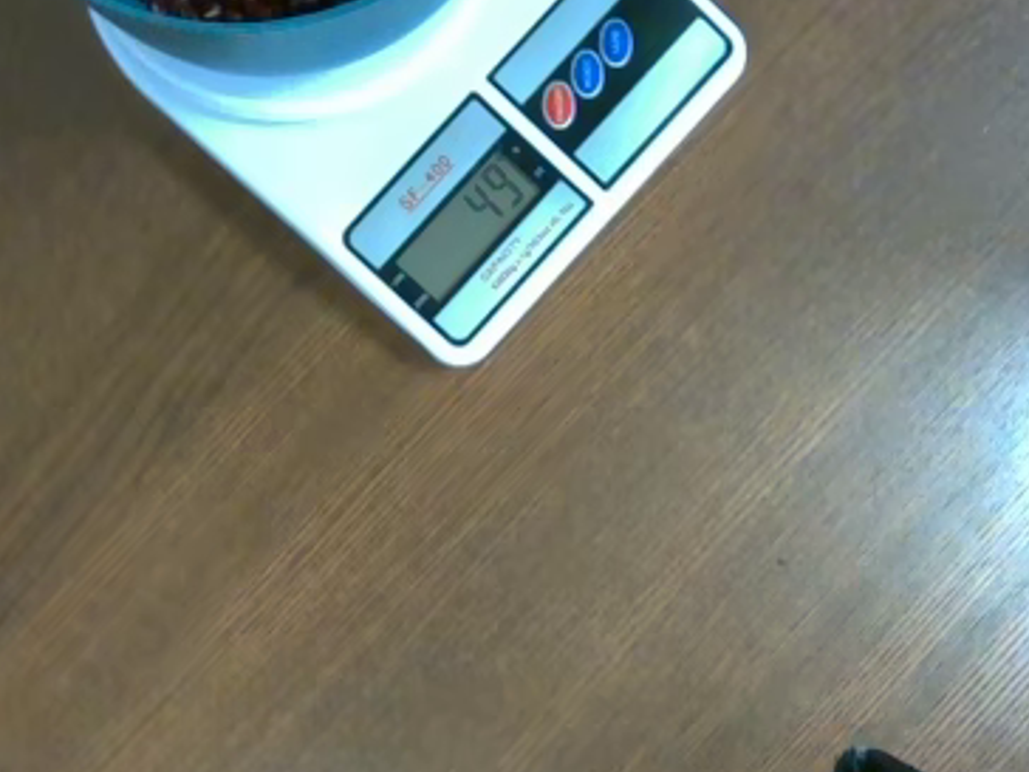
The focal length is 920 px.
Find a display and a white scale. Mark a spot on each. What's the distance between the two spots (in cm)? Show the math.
Display: at (493, 199), depth ≈ 31.0 cm
White scale: at (448, 156), depth ≈ 30.9 cm
Difference across the image ≈ 2.1 cm
Depth difference = 31.0 - 30.9 = 0.1 cm
Distance = √(difference across the image² + depth difference²) = √(2.1² + 0.1²) = 2.1 cm
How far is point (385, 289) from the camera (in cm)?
31.0
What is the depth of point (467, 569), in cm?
32.1
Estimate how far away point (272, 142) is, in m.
0.308
